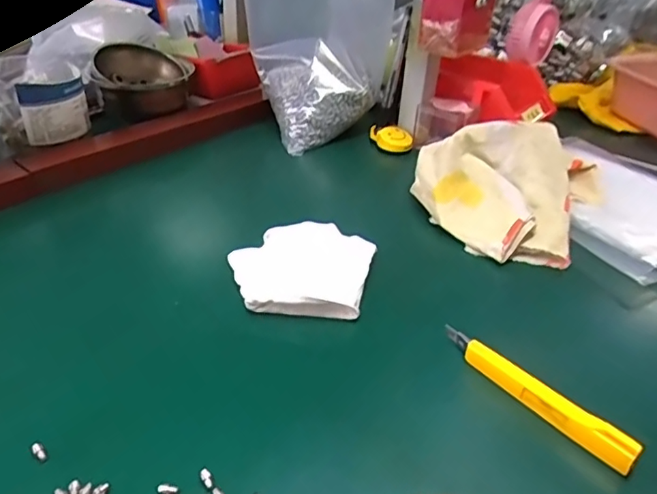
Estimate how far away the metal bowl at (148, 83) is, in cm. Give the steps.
Opposite edges: (90, 72), (193, 72)
Actual span parallel to the image plane ≈ 13.0 cm
Span in pixels = 193 − 90 = 103 px
Focal length ≈ 540 px
Distance from the camera = focal length × actual span ÷ span in pixels = 540 × 13.0 ÷ 103 = 68.2 cm
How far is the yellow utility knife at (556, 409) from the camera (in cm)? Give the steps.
Opposite edges: (445, 330), (635, 462)
Actual span parallel to the image plane ≈ 14.4 cm
Span in pixels = √((635 − 445)² + (462 − 330)²) = 231 px
Distance from the camera = focal length × actual span ÷ span in pixels = 540 × 14.4 ÷ 231 = 33.7 cm
